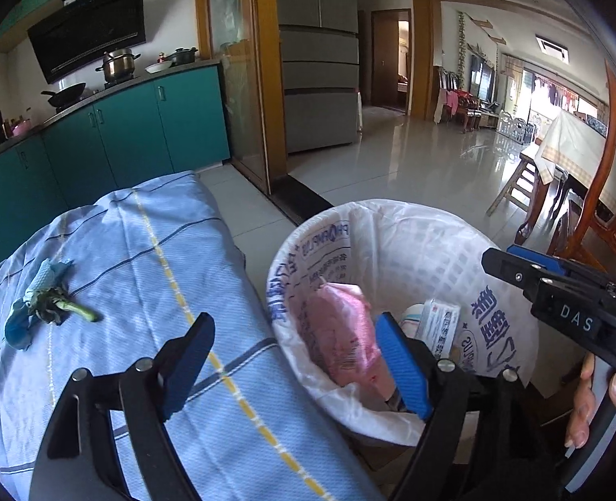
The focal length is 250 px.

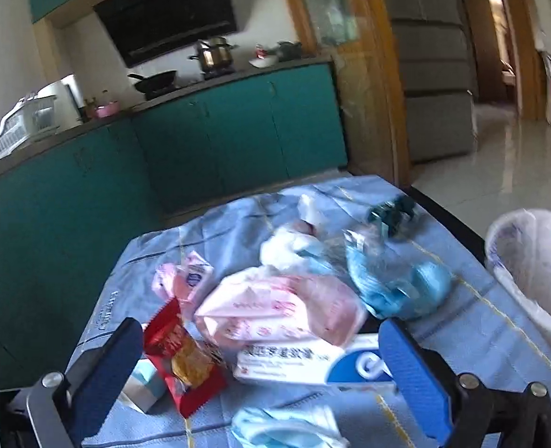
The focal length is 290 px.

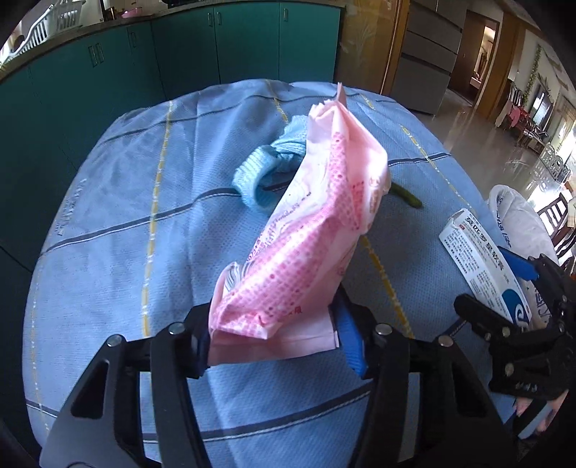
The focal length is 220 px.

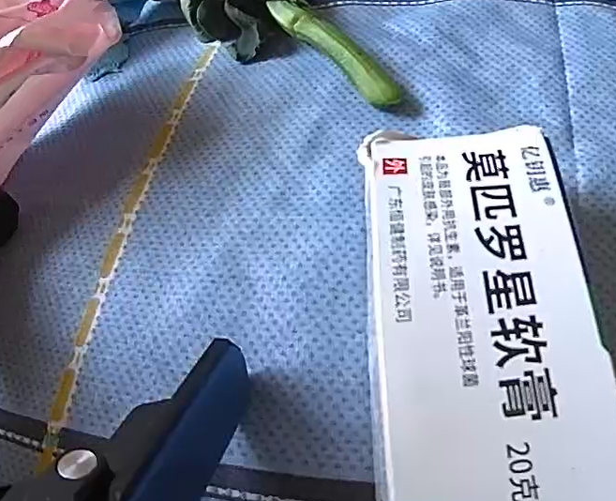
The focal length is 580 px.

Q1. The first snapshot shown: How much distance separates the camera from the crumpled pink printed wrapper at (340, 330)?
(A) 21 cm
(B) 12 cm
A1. (A)

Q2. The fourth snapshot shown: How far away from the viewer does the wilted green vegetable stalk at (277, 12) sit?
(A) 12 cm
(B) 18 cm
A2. (B)

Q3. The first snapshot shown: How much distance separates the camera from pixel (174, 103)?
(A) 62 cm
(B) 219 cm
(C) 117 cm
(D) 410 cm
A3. (C)

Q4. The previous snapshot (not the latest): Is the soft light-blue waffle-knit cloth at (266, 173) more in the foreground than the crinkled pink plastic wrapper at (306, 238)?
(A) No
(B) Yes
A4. (A)

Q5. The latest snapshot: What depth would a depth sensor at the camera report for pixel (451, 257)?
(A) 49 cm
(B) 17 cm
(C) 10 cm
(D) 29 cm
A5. (C)

